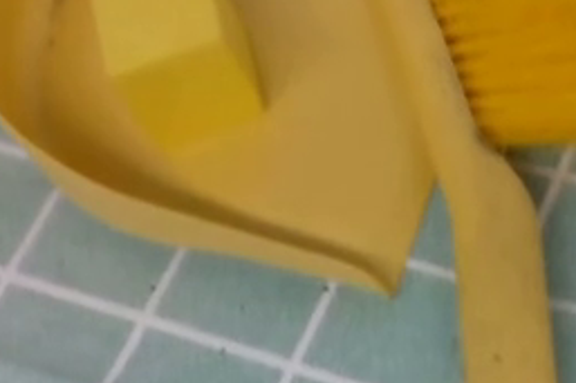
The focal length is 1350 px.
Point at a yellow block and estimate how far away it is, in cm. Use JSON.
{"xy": [178, 57], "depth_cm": 38.2}
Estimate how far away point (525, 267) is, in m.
0.349
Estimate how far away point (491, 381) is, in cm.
33.3
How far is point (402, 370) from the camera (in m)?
0.363
